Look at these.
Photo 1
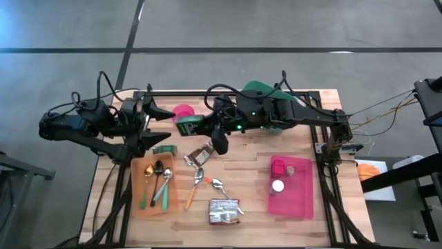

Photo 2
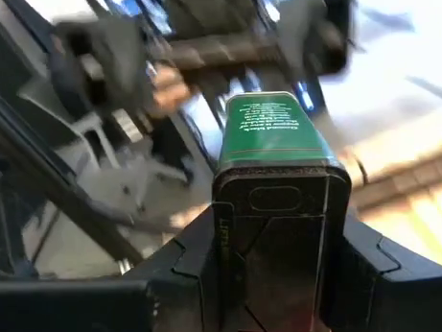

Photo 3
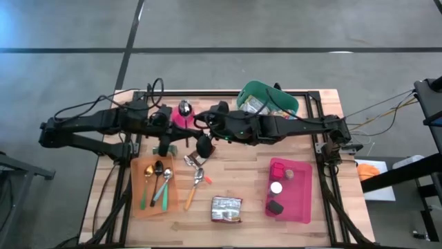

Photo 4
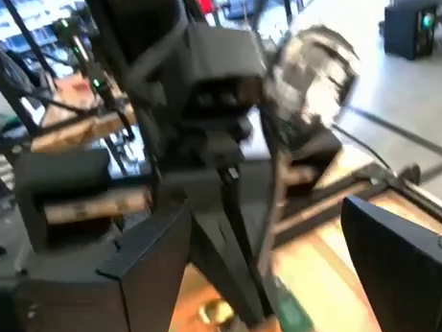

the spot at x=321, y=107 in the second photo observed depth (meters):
2.4
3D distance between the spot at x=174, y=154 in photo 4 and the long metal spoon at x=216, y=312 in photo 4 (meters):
0.4
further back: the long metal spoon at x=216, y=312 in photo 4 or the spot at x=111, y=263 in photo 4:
long metal spoon at x=216, y=312 in photo 4
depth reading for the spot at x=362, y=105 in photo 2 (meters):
2.3
